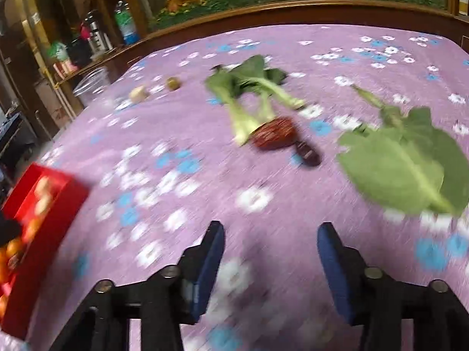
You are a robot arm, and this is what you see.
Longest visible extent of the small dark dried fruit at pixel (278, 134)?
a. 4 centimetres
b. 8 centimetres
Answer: a.
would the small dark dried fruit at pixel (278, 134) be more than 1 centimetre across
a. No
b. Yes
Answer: b.
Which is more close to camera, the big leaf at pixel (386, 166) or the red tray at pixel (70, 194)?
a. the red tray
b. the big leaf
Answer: b.
